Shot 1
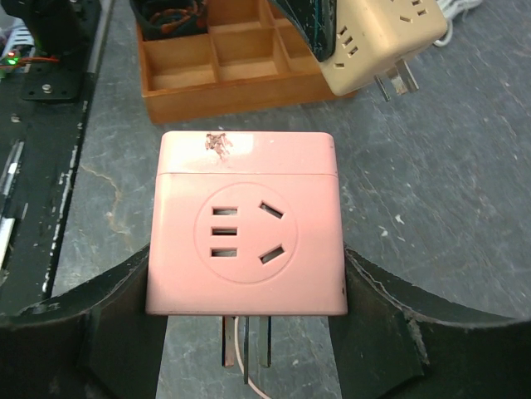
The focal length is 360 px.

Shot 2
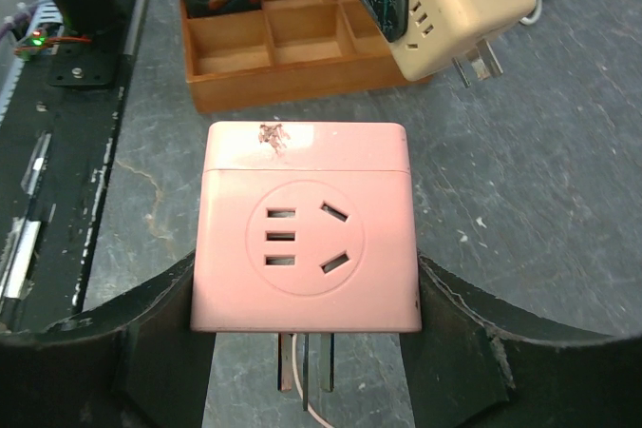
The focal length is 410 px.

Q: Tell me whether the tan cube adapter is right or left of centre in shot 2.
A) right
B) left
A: A
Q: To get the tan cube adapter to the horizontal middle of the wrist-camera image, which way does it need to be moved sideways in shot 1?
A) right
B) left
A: B
